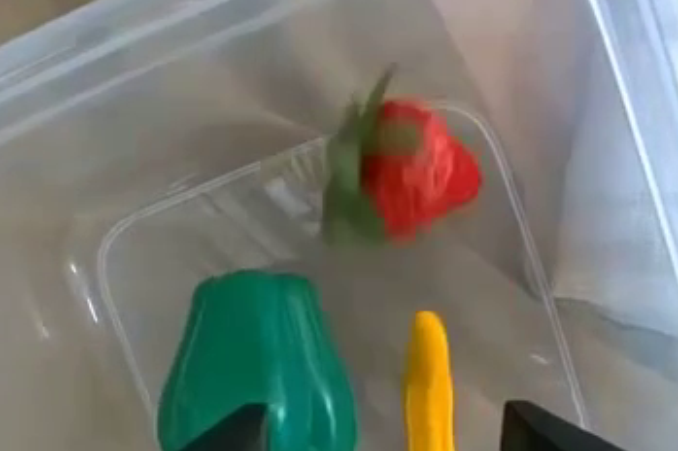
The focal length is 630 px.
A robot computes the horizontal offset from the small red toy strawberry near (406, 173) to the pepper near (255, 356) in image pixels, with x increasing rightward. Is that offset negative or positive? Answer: Negative.
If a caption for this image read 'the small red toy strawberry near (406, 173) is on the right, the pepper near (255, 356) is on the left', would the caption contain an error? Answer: No.
